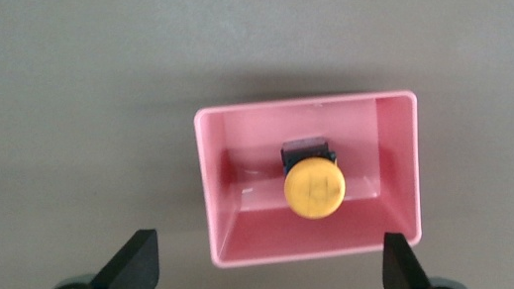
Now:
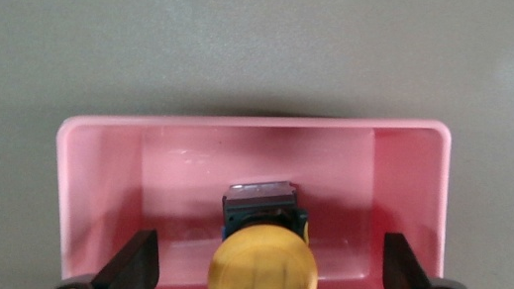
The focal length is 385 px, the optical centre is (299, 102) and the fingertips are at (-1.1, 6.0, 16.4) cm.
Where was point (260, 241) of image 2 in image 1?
[311, 166]
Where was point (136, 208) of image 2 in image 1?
[228, 161]
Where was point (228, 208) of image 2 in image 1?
[286, 155]
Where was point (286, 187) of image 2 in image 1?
[320, 140]
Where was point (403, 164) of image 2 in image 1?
[393, 119]
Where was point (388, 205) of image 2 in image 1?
[388, 147]
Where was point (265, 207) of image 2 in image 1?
[310, 152]
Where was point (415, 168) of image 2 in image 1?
[400, 121]
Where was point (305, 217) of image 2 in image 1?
[334, 156]
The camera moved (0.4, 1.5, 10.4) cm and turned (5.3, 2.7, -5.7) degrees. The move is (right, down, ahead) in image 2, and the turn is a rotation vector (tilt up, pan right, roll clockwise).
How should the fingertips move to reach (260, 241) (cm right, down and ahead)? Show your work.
Same point in image 1: (311, 166)
Lens distortion: small
With the camera's turn undone = (311, 166) rotated by (-5.3, -2.7, 5.7) degrees = (285, 203)
Shift in y = 203 - 241 = -38 px
Pixels from centre = 203 - 102 = 101 px
Depth = (focal length * move down - pixels from centre * move ahead) / shift = (385 * 1.5 - 101 * 10.4) / (-38) = (577.5 - 1050.4) / (-38) = -472.9 / (-38) = 12.4 cm
Right of the camera = (x - centre x) * depth / focal length = (260 - 299) * 12.4 / 385 = -1.3 cm
Down from the camera = (y - centre y) * depth / focal length = (241 - 102) * 12.4 / 385 = 4.5 cm
Offset = (right, down, depth) - fingertips = (-1.3, 4.5, 12.4) - (-1.1, 6.0, 16.4) = (-0.2, -1.5, -4.0) cm
Would closing now pinch that exact spot? no
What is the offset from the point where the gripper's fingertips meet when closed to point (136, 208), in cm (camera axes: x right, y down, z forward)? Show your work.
Same point in image 1: (228, 161)
Lens distortion: small
With the camera's turn undone = (228, 161) rotated by (-5.3, -2.7, 5.7) degrees = (200, 190)
Shift in x = 200 - 136 = 64 px
Pixels from centre = 200 - 299 = -99 px
Depth = (focal length * move right - pixels from centre * move ahead) / shift = (385 * 0.4 - (-99) * 10.4) / 64 = (154 - (-1029.6)) / 64 = 1183.6 / 64 = 18.5 cm
Right of the camera = (x - centre x) * depth / focal length = (136 - 299) * 18.5 / 385 = -7.8 cm
Down from the camera = (y - centre y) * depth / focal length = (208 - 102) * 18.5 / 385 = 5.1 cm
Offset = (right, down, depth) - fingertips = (-7.8, 5.1, 18.5) - (-1.1, 6.0, 16.4) = (-6.7, -0.9, 2.1) cm
Would closing now pinch that exact spot? no
